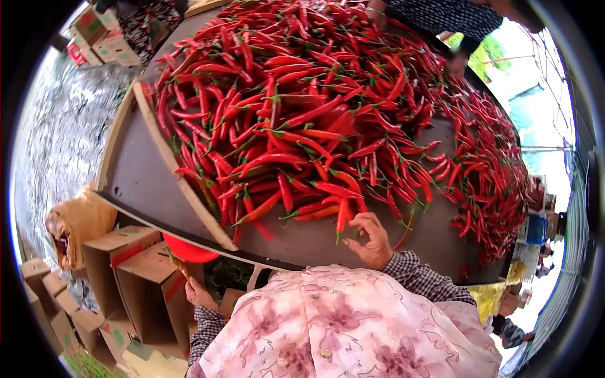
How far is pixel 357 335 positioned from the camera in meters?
0.155

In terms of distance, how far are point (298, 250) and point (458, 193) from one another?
0.637m

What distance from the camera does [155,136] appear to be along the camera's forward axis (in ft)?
1.255

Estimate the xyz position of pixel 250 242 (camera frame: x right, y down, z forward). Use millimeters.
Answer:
(-138, 117, 464)

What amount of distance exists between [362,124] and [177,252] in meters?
0.962

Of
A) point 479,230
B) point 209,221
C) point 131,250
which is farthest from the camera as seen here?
point 131,250

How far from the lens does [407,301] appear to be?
8.02 inches

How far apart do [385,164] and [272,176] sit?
12.25 inches

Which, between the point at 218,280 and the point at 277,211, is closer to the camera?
the point at 277,211

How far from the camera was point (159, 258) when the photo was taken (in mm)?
702

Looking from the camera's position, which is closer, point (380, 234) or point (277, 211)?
point (380, 234)

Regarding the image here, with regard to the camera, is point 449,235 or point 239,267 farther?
point 239,267

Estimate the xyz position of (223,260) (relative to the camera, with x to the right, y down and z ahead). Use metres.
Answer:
(-0.488, 0.385, 1.033)

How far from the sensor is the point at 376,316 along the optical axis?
0.576 feet

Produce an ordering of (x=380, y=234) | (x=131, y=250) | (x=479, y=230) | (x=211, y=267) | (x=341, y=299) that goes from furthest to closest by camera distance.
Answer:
1. (x=211, y=267)
2. (x=131, y=250)
3. (x=479, y=230)
4. (x=380, y=234)
5. (x=341, y=299)

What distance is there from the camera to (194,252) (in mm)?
829

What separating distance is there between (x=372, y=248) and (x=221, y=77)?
0.534m

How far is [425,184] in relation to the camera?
54.3 centimetres

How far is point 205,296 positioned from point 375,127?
0.645 m

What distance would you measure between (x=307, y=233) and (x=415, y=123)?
0.498 meters

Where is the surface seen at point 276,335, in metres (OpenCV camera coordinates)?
(-0.033, 0.158, 0.177)

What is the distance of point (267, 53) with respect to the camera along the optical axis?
0.401 meters

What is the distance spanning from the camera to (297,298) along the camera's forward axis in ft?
0.744
